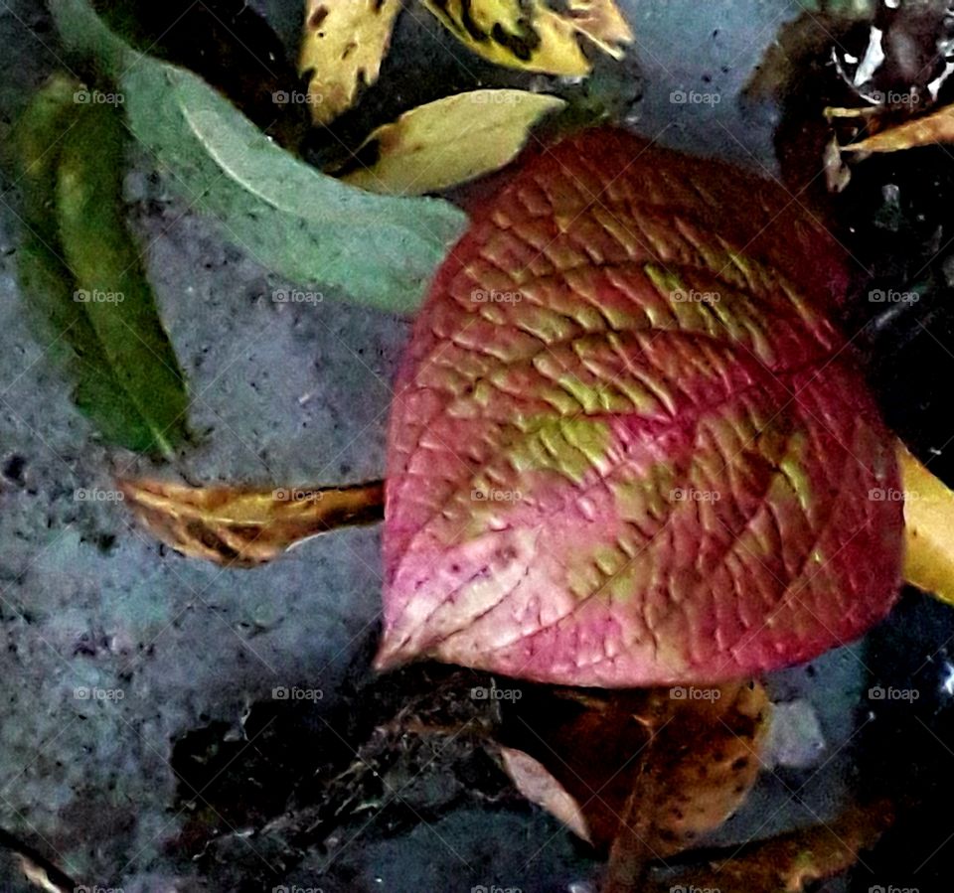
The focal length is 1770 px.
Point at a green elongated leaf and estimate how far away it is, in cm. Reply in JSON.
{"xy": [61, 284], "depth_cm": 25.4}
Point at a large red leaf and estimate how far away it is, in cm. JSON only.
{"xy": [636, 435], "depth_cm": 24.9}
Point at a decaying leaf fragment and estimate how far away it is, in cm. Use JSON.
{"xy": [641, 763], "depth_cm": 25.4}
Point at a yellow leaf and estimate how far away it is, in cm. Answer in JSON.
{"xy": [245, 518], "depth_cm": 25.4}
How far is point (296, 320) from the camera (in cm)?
25.5
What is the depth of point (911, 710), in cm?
26.2
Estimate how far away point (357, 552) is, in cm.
25.2
